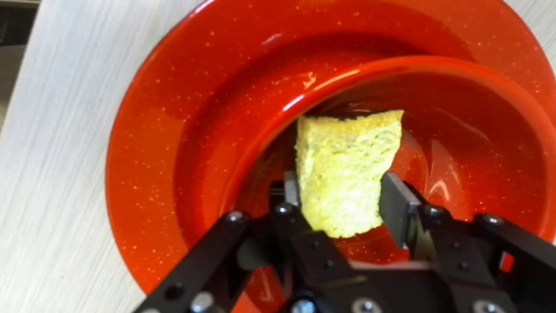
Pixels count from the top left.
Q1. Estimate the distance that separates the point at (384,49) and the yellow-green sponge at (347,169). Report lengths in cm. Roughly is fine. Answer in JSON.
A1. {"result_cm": 7}

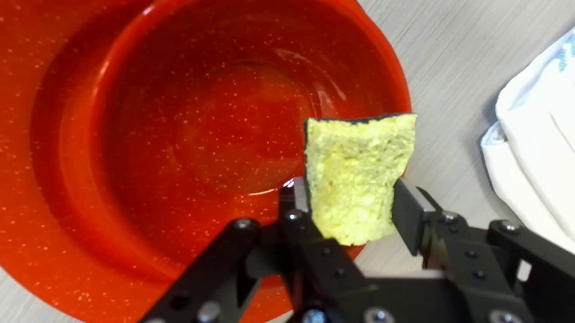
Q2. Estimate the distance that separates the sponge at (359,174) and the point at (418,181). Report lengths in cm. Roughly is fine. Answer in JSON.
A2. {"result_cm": 13}

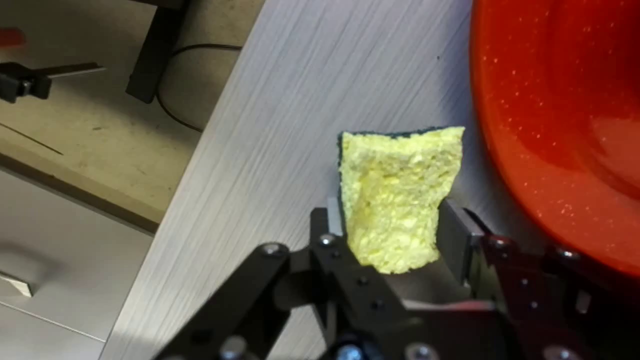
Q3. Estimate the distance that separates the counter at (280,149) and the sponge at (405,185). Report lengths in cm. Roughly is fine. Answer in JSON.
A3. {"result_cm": 6}

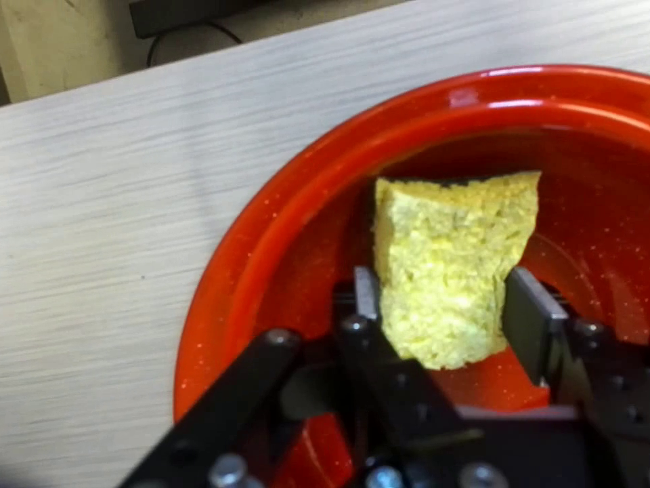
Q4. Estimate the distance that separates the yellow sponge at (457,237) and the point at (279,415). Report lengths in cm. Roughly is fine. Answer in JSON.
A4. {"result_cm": 7}

